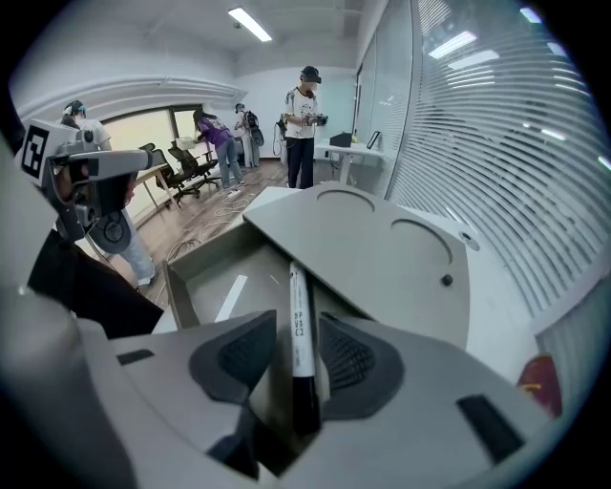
**Question:** Where in the image do you see a white marker, and how far from the camera (in centimetres)?
**Answer:** x=296, y=287, 12 cm

